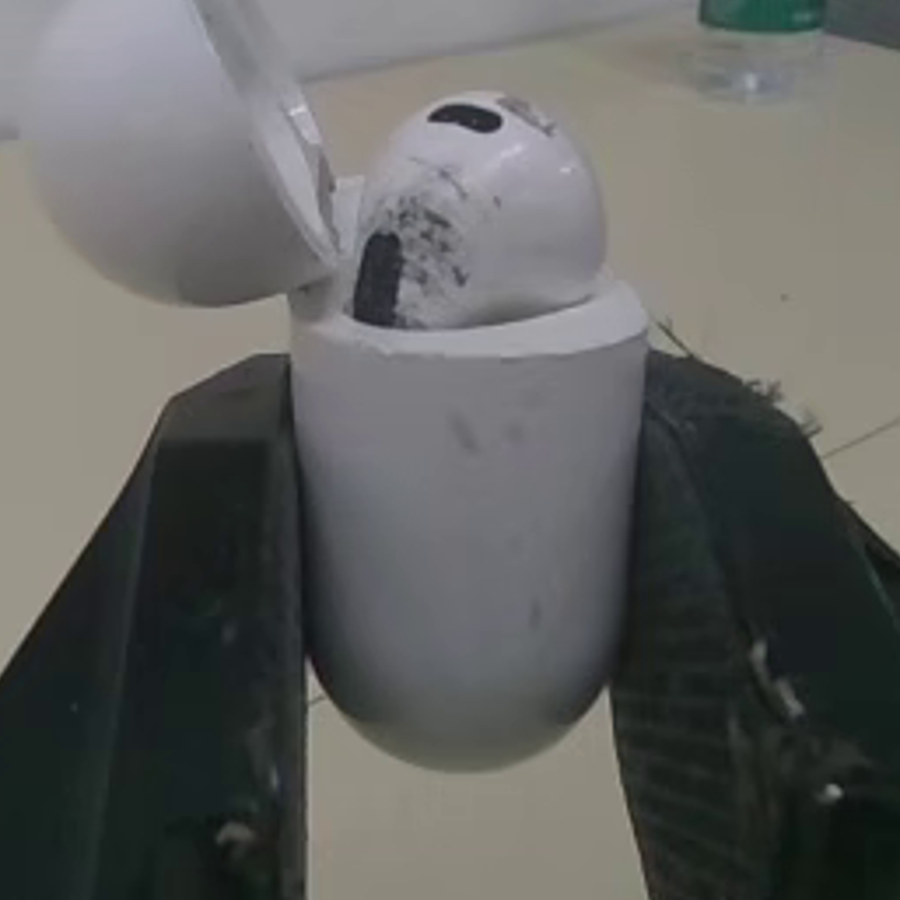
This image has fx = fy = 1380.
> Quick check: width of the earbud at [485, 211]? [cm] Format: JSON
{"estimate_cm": 1.3}
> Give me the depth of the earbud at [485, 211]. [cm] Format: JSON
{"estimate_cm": 7.5}
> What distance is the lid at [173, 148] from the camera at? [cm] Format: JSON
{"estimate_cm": 7.2}
